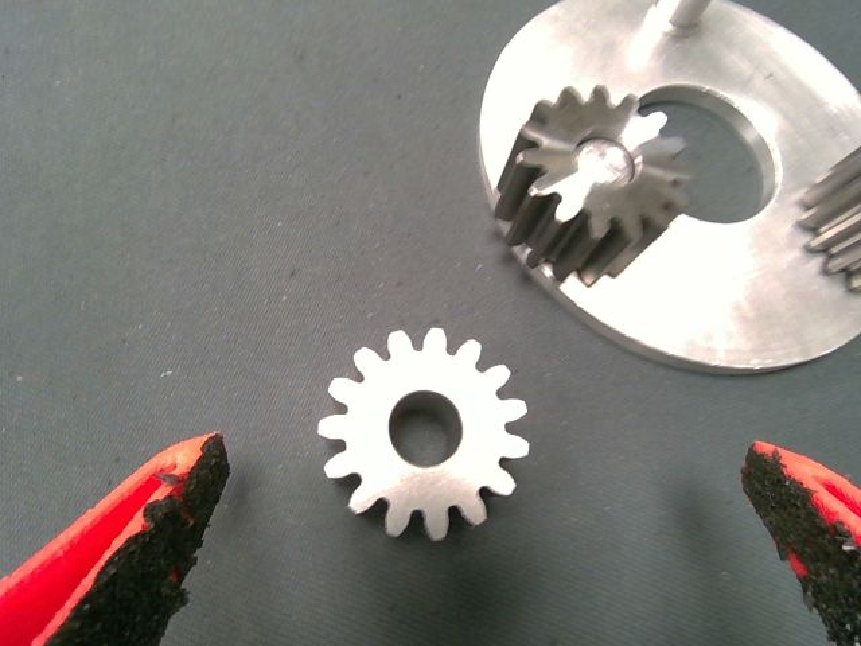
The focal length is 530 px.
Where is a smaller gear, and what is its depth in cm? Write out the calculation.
Position in the image: (428, 380)
Endpoints: (335, 478), (497, 397)
Span in pixels = √((497 − 335)² + (478 − 397)²) = 181 px
Physical span ≈ 3.7 cm
Depth = focal length × physical span / span in pixels = 530 × 3.7 / 181 = 10.8 cm
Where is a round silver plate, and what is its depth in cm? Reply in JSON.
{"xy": [721, 296], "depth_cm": 14.9}
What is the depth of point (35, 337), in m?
0.129
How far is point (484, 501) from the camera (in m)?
0.131
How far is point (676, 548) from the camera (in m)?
0.133
